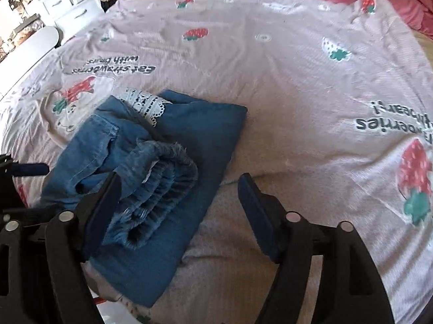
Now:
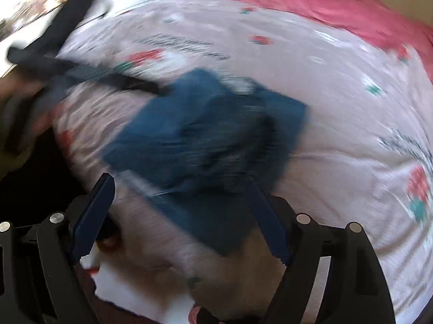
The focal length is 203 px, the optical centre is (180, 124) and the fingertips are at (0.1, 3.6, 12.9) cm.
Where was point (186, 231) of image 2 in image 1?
[109, 283]
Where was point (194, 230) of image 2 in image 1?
[113, 283]
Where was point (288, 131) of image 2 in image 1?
[216, 152]
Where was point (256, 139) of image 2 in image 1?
[155, 182]
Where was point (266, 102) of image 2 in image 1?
[186, 120]
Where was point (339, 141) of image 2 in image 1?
[294, 142]
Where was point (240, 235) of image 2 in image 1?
[164, 280]
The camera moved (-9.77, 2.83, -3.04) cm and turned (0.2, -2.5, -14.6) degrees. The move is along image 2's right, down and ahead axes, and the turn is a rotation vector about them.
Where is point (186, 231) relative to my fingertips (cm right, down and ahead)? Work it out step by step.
Same point in image 1: (109, 283)
Lens distortion: too large to triangulate
Estimated depth ≈ 16.9 cm
Right of the camera ≈ 0.6 cm
Down from the camera ≈ 9.9 cm
From the fingertips = (right, down, depth) - fingertips = (0.6, 9.9, 16.9) - (0.1, 3.6, 12.9) = (0.5, 6.3, 4.0) cm
Between the fingers? no
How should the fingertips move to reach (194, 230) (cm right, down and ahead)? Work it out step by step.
Same point in image 1: (113, 283)
Lens distortion: too large to triangulate
Estimated depth ≈ 16.5 cm
Right of the camera ≈ 1.3 cm
Down from the camera ≈ 9.6 cm
From the fingertips = (right, down, depth) - fingertips = (1.3, 9.6, 16.5) - (0.1, 3.6, 12.9) = (1.2, 6.0, 3.6) cm
Between the fingers? no
